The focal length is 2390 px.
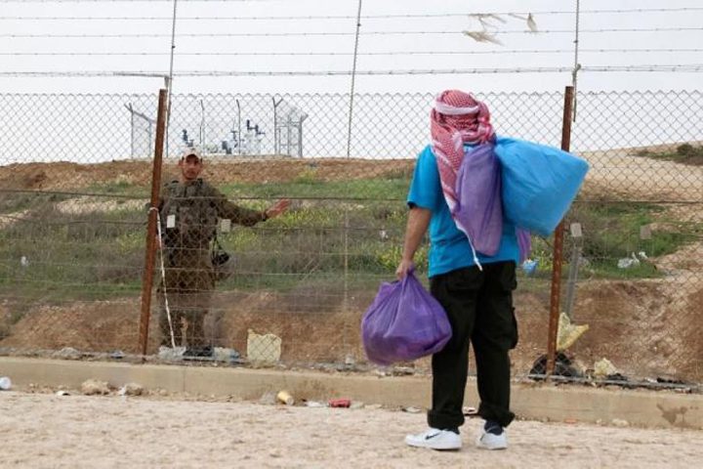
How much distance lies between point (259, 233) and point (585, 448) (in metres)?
6.40

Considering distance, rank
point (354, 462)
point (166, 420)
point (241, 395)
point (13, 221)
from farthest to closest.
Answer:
point (13, 221) > point (241, 395) > point (166, 420) > point (354, 462)

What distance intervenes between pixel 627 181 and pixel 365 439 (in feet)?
52.4

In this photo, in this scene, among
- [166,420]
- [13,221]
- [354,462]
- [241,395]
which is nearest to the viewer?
[354,462]

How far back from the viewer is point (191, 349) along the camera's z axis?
681 inches

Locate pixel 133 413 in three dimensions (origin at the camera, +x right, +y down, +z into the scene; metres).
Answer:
(-1.27, 1.04, 13.93)

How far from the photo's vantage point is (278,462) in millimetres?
10922

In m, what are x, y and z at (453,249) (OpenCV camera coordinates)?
(0.49, 0.07, 11.40)

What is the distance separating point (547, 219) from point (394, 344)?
0.95m

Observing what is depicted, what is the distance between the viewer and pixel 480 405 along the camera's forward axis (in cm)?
1170

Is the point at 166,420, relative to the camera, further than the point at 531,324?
No

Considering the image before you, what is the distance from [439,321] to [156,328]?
7.13m

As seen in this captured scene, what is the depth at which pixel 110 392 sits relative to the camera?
16.5 metres

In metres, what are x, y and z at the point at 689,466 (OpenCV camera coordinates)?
(1.63, 1.12, 11.53)

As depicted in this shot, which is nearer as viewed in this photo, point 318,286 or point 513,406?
point 513,406

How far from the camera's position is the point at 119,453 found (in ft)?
37.0

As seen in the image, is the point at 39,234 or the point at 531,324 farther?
the point at 531,324

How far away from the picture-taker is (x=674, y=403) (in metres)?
14.9

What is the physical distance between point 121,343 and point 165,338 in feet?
11.0

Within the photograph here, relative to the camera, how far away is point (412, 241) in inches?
450

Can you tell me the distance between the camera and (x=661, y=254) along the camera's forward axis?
2162 centimetres

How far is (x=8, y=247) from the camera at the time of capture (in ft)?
63.1

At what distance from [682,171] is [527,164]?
14.7 metres
